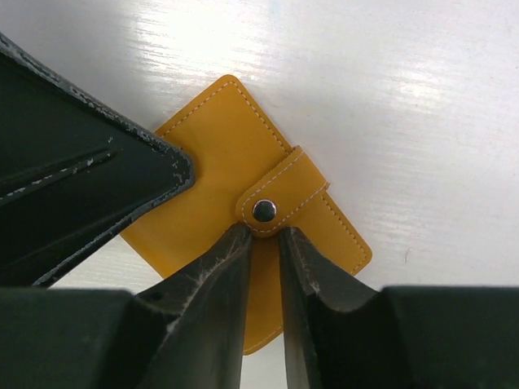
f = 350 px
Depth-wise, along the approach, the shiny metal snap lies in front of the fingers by 0.7 cm.
